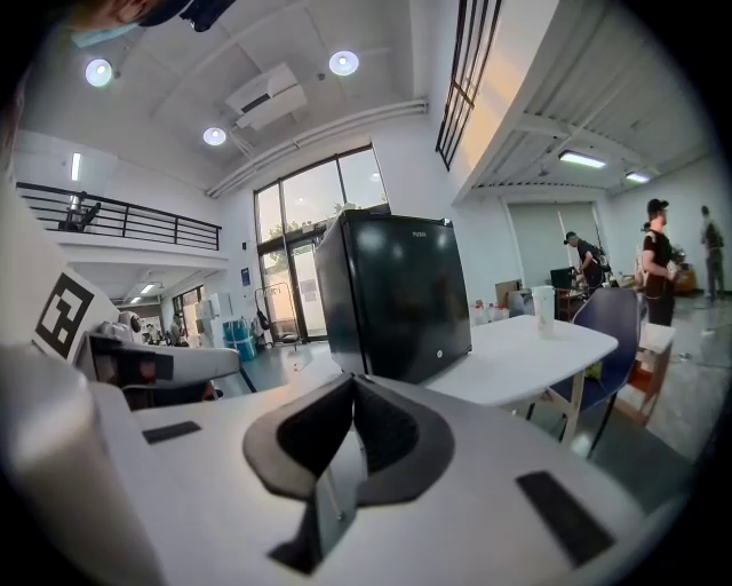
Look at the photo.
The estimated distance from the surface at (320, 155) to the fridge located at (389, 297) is 4.85 m.
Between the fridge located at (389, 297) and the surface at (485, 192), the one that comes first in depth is the fridge located at (389, 297).
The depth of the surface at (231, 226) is 4.13 m.
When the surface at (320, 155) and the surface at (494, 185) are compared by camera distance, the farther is the surface at (320, 155).
